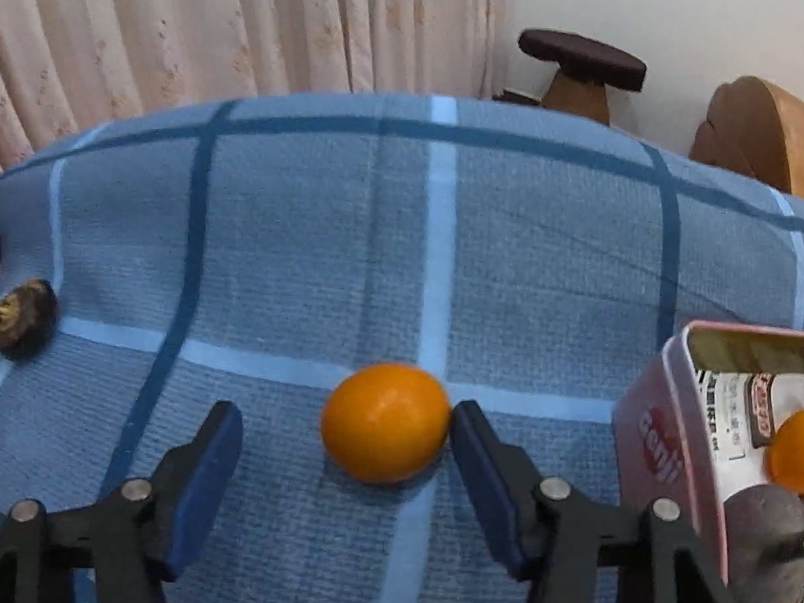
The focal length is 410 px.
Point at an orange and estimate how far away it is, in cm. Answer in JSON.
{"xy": [386, 431], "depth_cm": 10.5}
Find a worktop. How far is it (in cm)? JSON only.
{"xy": [520, 264], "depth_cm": 14.6}
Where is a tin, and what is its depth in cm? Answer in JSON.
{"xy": [662, 437], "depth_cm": 8.9}
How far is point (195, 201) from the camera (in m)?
0.172
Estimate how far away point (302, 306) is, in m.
0.160
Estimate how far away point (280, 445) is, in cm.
13.2
